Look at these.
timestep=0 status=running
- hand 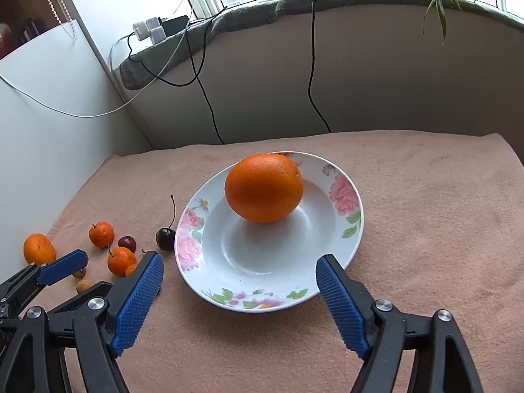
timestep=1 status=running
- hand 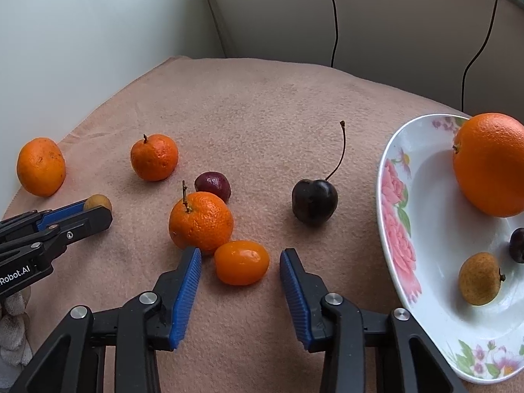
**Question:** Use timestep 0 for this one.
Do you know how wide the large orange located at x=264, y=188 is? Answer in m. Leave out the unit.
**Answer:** 0.074

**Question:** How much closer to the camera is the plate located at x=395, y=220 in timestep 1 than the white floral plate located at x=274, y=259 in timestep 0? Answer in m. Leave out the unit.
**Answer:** 0.114

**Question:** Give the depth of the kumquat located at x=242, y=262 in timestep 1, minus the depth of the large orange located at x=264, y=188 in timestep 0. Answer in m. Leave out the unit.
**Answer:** -0.093

